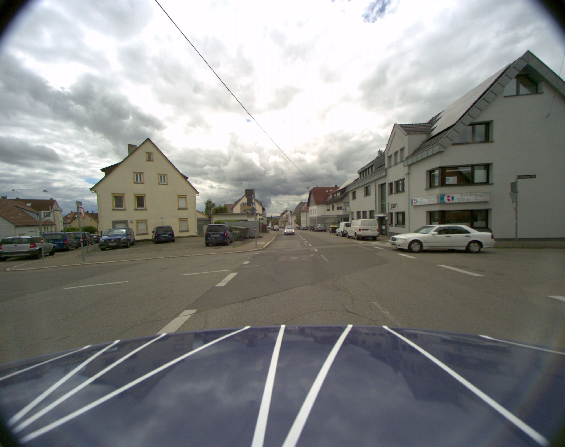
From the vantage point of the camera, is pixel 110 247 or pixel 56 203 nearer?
pixel 110 247

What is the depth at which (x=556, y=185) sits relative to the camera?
41.3 feet

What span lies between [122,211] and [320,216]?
47445mm

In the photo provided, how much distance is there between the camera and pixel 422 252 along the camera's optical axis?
1007 centimetres

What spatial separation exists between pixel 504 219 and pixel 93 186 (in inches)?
1418

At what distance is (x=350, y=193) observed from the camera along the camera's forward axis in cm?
3372

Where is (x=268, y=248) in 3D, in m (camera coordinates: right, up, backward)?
(-1.16, -1.71, -15.26)

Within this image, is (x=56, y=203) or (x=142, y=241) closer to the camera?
(x=142, y=241)

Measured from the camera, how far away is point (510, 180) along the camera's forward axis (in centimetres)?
1292

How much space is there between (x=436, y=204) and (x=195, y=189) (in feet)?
87.0

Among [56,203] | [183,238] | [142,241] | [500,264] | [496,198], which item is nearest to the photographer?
[500,264]

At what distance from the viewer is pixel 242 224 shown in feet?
83.0

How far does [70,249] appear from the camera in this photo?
19.3 metres

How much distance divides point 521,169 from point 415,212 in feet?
20.4

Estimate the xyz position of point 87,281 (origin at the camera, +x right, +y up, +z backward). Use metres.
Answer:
(-7.03, -1.97, -7.11)

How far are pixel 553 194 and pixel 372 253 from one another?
1344 centimetres

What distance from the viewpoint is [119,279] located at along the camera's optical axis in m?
7.04

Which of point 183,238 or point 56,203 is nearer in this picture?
point 183,238

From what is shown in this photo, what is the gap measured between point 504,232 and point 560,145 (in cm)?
616

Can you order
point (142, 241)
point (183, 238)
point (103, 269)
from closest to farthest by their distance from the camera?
point (103, 269) → point (142, 241) → point (183, 238)

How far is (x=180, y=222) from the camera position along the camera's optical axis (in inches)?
1035

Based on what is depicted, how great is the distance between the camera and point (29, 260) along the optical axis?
544 inches

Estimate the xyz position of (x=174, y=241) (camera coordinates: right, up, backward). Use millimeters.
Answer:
(-11456, -1616, -20810)
